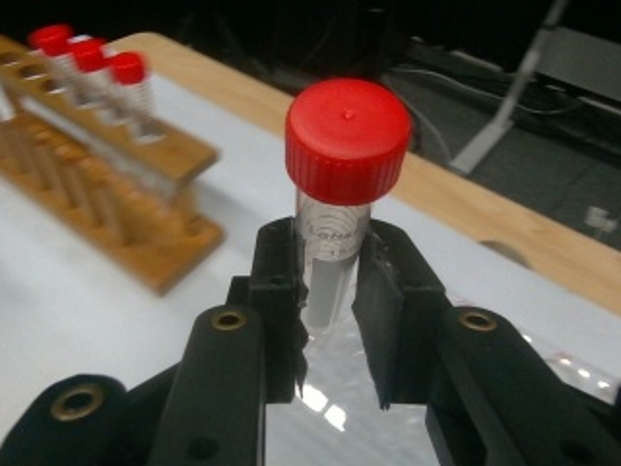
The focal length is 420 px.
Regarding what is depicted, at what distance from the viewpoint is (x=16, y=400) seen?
8.84 inches

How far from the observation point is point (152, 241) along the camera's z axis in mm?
291

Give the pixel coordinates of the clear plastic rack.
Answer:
(332, 395)

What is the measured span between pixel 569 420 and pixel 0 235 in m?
0.360

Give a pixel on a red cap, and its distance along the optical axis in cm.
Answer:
(346,133), 5.8 cm

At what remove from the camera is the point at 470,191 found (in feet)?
1.381

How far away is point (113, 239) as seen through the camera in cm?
28.8

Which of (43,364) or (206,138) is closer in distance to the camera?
(43,364)

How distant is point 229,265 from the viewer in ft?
0.999

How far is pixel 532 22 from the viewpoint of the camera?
69.40 inches

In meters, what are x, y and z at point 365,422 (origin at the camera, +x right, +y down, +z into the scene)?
(0.031, 0.105, 0.237)

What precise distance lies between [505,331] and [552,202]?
59.01 inches

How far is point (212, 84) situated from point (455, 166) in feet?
3.502

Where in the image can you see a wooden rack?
(88, 162)

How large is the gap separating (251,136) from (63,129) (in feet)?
0.586

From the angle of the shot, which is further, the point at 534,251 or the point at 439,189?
the point at 439,189

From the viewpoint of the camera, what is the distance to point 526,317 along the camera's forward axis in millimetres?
304

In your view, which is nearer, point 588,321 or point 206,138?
point 588,321

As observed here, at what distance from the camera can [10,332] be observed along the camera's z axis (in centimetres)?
25.0

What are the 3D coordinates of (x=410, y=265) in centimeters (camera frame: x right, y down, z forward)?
(1.9, 0.6, 8.1)
